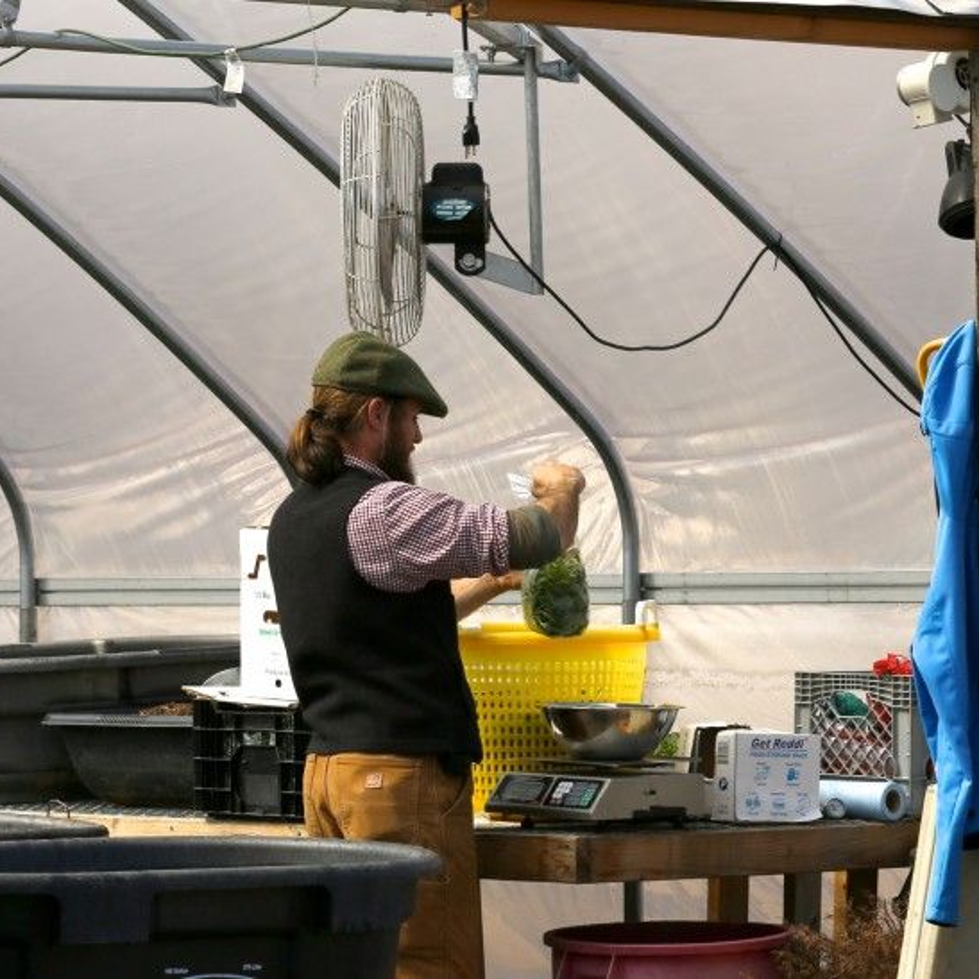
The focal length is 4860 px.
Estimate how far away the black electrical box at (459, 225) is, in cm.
979.8
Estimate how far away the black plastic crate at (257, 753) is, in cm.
943.5
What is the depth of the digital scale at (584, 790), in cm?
861.4
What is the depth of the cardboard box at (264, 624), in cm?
945.8
